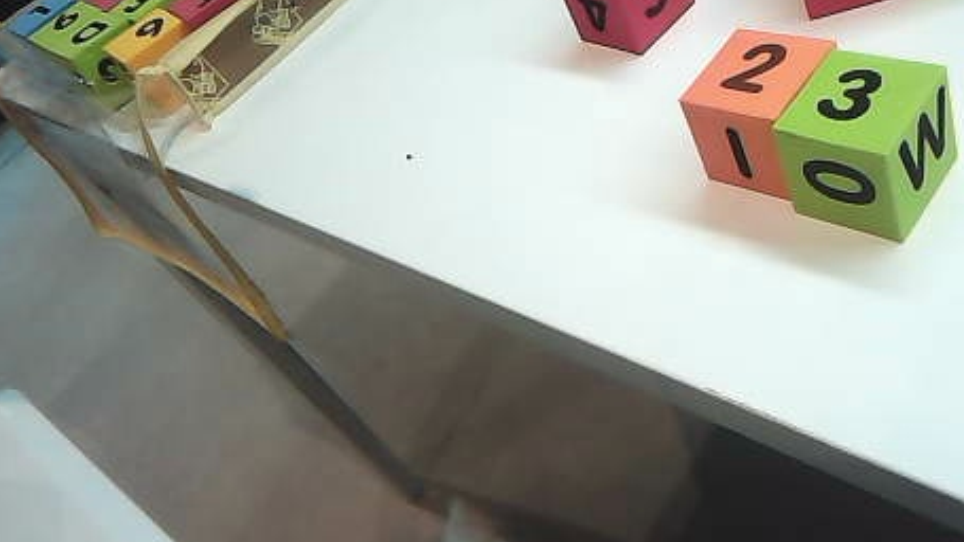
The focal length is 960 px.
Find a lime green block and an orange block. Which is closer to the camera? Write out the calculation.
Lime green block: pixel (867, 130), depth ≈ 36.4 cm
Orange block: pixel (759, 70), depth ≈ 41.0 cm
Depths: 36.4 < 41.0
Closer to the camera: lime green block
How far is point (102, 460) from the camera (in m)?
1.539
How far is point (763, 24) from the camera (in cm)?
51.7
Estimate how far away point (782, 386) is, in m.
0.359
